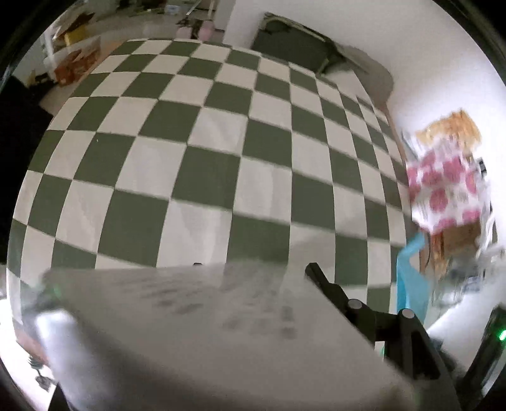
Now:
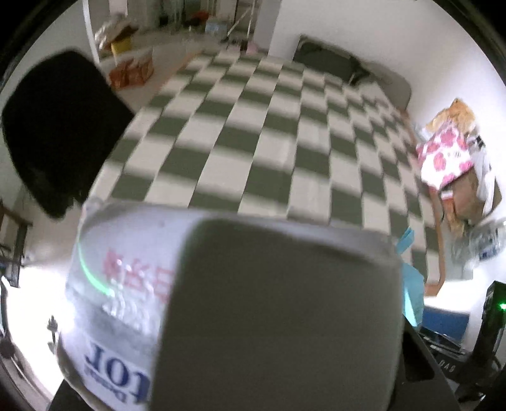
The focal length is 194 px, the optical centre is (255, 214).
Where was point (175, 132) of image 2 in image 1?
[56, 198]
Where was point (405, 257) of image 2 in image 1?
hidden
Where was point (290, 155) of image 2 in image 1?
[216, 225]
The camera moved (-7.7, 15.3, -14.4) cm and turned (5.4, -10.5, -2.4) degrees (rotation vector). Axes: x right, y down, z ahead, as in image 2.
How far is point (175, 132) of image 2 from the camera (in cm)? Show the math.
Match in image 1: (56, 198)
Lens distortion: too large to triangulate
Estimated depth ≈ 35.2 cm
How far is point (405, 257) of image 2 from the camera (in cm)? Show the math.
Match in image 1: hidden, so can't triangulate
Estimated depth ≈ 34.0 cm
